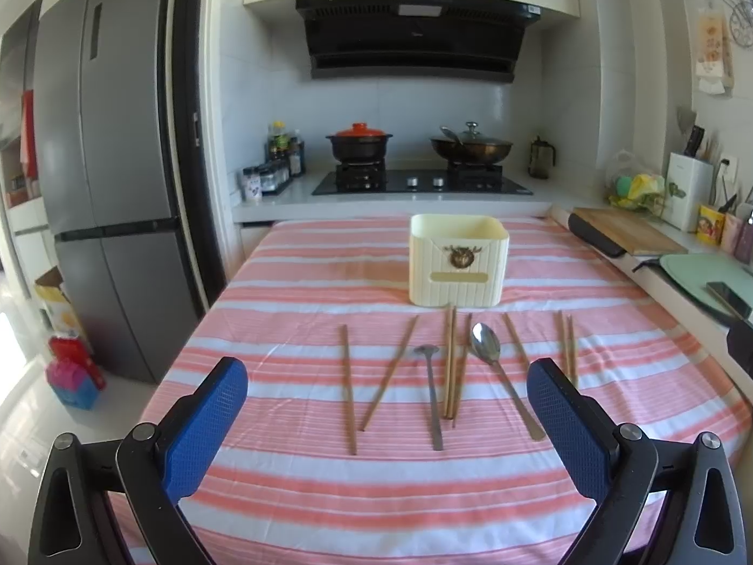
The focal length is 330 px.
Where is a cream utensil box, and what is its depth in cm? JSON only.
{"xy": [458, 255], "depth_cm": 51.2}
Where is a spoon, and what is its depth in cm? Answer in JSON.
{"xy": [483, 340], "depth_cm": 44.7}
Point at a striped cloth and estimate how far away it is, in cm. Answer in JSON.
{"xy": [405, 522], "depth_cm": 22.9}
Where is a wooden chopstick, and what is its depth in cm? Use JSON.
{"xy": [393, 366], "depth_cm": 42.6}
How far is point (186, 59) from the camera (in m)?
0.69
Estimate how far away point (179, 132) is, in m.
0.78
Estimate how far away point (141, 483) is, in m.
0.04
